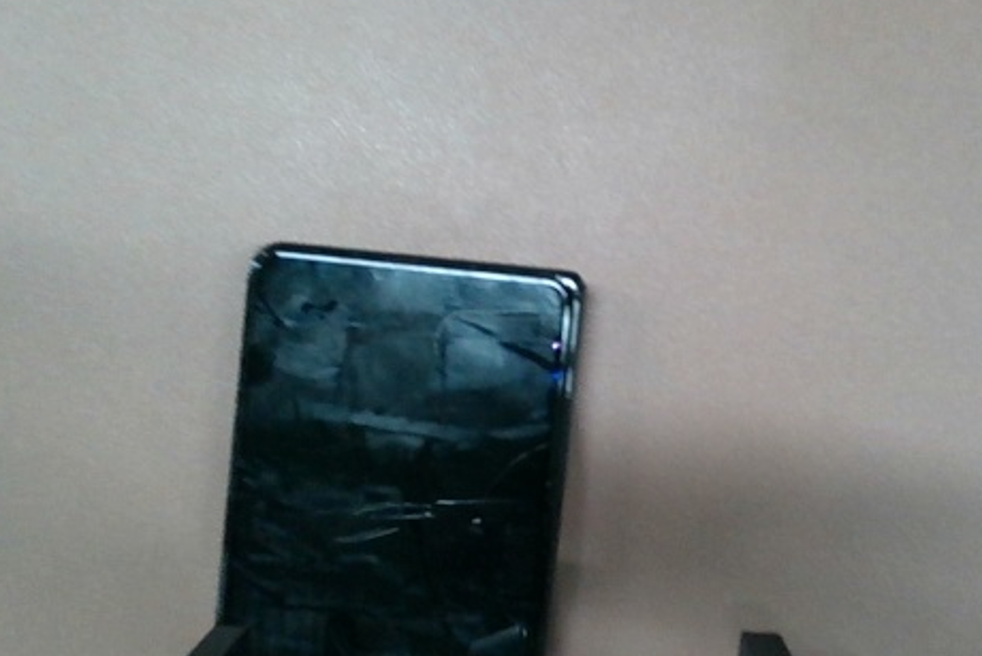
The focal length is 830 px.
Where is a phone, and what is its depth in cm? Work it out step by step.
Pixel: (398, 456)
Edge pixels: (224, 549), (549, 581)
Apparent size = √((549 - 224)² + (581 - 549)²) = 327 px
Real size ≈ 7.4 cm
Distance from the camera = focal length × real size / apparent size = 830 × 7.4 / 327 = 18.8 cm
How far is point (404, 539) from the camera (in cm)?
18.1
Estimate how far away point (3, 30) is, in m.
0.189
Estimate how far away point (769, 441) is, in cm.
18.3
